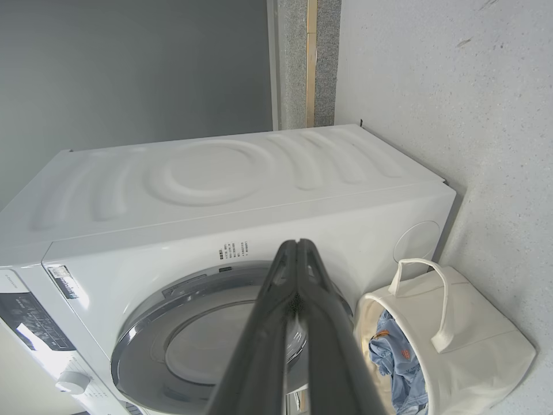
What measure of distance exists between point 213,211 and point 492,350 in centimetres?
49.7

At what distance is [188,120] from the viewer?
3.931 feet

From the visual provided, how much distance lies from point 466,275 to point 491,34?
1.458 ft

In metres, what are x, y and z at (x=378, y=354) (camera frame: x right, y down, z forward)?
(0.190, 0.275, 0.516)

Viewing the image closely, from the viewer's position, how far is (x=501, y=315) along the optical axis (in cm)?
46.2

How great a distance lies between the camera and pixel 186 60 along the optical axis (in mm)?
1098

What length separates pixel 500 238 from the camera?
463mm

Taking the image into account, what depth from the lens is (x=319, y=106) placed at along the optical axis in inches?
40.89

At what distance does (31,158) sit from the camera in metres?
1.120

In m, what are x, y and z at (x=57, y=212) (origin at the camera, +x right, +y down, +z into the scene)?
(-0.357, 0.009, 0.481)

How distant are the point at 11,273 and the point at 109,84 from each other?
2.938ft

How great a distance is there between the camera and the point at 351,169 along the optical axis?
0.588 meters

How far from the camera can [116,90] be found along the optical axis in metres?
1.088

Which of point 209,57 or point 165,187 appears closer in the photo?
point 165,187

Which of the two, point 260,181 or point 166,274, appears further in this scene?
point 260,181

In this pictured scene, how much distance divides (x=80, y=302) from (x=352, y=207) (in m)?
0.464

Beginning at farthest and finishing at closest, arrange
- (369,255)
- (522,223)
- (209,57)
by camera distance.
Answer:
1. (209,57)
2. (369,255)
3. (522,223)
